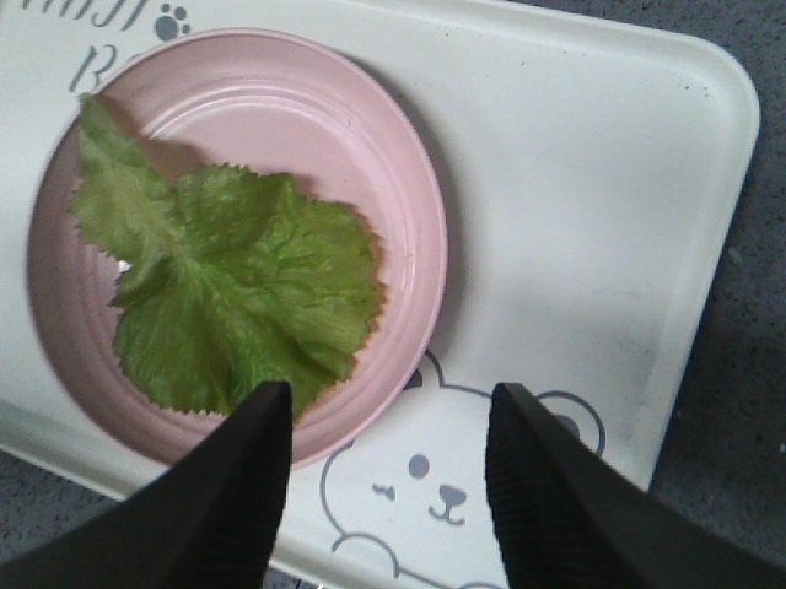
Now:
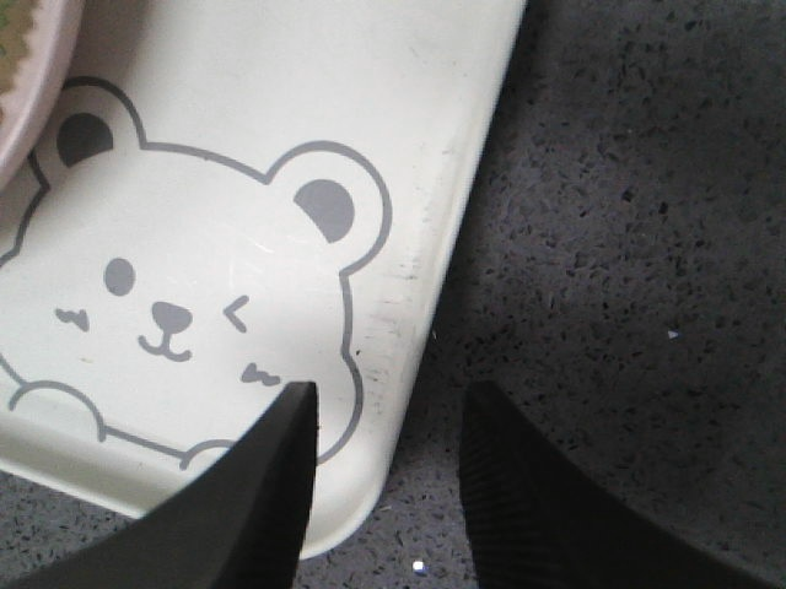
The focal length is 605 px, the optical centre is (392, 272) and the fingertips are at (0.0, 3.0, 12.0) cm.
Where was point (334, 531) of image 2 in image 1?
out of view
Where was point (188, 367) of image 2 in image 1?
[462, 530]
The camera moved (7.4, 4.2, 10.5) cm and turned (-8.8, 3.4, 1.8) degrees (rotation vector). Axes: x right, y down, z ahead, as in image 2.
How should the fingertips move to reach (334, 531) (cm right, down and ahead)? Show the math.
Match in image 1: out of view, so can't triangulate
Depth ≈ 15.8 cm
Right of the camera = (x − centre x) × depth / focal length = (334 − 392) × 15.8 / 605 = -1.5 cm
Down from the camera = (y − centre y) × depth / focal length = (531 − 272) × 15.8 / 605 = 6.8 cm
From the fingertips = (right, down, depth) − fingertips = (-1.5, 6.8, 15.8) − (0.0, 3.0, 12.0) = (-1.5, 3.8, 3.8) cm
Would the fingertips close on that exact spot? no
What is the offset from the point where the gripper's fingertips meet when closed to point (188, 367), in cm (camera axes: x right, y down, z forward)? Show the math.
Match in image 1: (462, 530)
Lens distortion: small
Corrected for the turn = (462, 530) rotated by (8.8, -3.4, -1.8) degrees = (429, 424)
Disparity in x = 429 − 188 = 241 px
Pixels from centre = 429 − 392 = 37 px
Depth = (focal length × move right − pixels from centre × move ahead) / disparity = (605 × 7.4 − 37 × 10.5) / 241 = (4477 − 388.5) / 241 = 4088.5 / 241 = 17.0 cm
Right of the camera = (x − centre x) × depth / focal length = (188 − 392) × 17.0 / 605 = -5.7 cm
Down from the camera = (y − centre y) × depth / focal length = (367 − 272) × 17.0 / 605 = 2.7 cm
From the fingertips = (right, down, depth) − fingertips = (-5.7, 2.7, 17.0) − (0.0, 3.0, 12.0) = (-5.7, -0.3, 5.0) cm
Would the fingertips close on that exact spot? no
